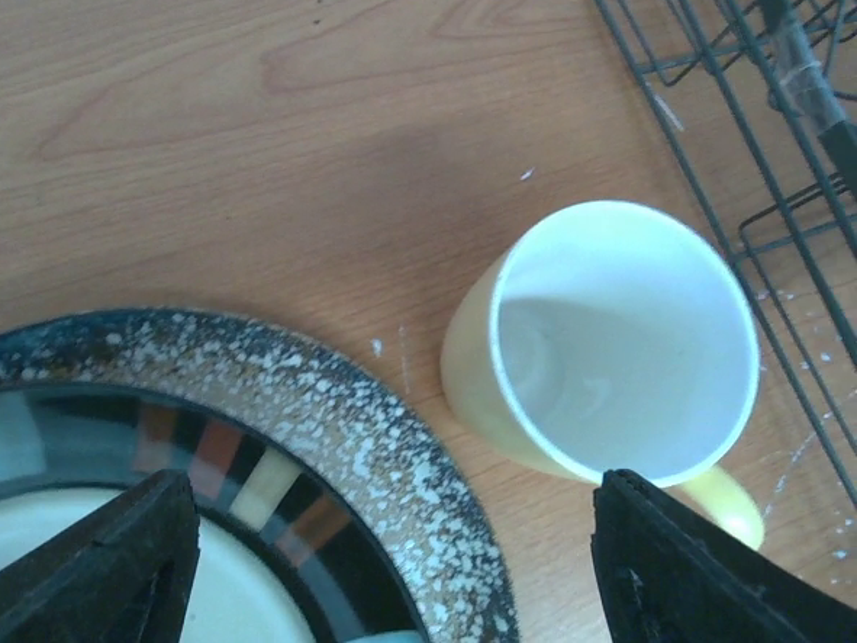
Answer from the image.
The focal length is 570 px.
[request] If the mug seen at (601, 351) switched sides relative to the gripper, would it end up on the camera's right?
(A) no
(B) yes
[reply] A
[request] Where would you grab the wide speckled plate seen at (284, 388), its left or right side, to pull it in toward the middle of the image?
(A) left
(B) right
[reply] B
[request] When the wide speckled plate seen at (284, 388) is dragged toward the photo's centre, which side of it trails, left or right?
(A) right
(B) left
[reply] B
